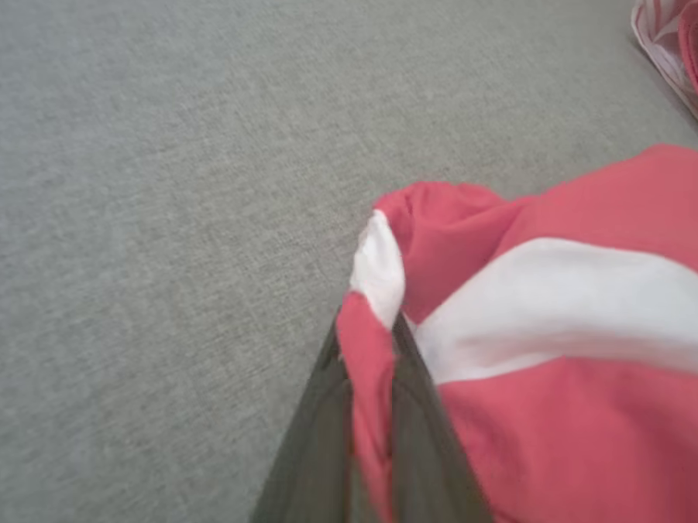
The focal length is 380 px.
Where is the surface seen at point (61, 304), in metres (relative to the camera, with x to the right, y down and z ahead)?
(-0.070, 0.011, 0.093)

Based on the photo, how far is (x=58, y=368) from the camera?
3.43 inches

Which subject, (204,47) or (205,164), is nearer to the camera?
(205,164)

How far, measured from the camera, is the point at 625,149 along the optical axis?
18.2 centimetres

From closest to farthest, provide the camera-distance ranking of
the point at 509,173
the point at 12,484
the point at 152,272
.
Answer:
the point at 12,484 → the point at 152,272 → the point at 509,173

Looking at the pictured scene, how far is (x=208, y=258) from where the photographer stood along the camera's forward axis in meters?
0.11

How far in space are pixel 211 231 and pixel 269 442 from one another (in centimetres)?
6.0

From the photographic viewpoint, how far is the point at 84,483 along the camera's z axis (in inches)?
3.11

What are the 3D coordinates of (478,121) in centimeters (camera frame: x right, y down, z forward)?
(5.5, -6.0, 16.1)

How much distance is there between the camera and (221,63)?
0.467 feet

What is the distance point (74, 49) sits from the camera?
0.431 feet

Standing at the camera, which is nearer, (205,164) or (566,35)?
(205,164)

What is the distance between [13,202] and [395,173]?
0.368 ft

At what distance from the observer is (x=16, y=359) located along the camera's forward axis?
86 millimetres

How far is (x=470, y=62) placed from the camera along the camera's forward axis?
180mm

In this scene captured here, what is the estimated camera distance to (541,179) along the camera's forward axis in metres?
0.15

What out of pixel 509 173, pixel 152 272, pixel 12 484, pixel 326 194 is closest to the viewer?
pixel 12 484

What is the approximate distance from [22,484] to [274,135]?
0.373ft

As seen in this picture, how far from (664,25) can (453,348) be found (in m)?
0.28

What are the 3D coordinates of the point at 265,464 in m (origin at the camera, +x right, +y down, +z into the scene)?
(-0.020, 0.048, 0.088)

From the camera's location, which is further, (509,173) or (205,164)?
(509,173)

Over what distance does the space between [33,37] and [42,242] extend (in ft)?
0.28
